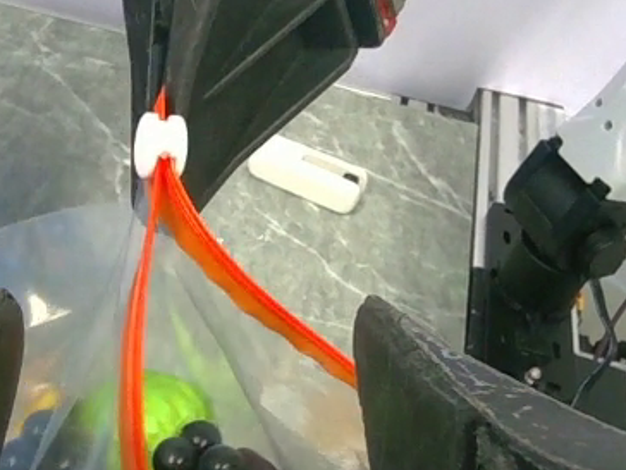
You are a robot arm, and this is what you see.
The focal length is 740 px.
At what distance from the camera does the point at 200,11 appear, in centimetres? 17.8 centimetres
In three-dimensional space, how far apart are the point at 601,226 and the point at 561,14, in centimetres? 32.7 centimetres
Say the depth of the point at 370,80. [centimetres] 86.7 centimetres
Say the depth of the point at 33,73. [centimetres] 73.2 centimetres
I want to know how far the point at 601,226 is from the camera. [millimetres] 539 millimetres
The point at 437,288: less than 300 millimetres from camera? no
